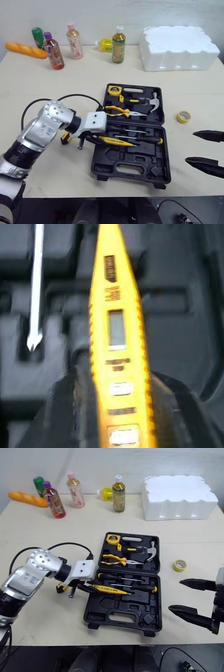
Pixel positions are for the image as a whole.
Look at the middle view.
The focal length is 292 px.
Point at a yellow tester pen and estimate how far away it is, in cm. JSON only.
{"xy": [118, 341], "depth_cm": 10.1}
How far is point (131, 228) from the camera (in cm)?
12.9
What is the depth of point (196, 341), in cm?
13.3
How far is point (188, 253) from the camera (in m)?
0.15
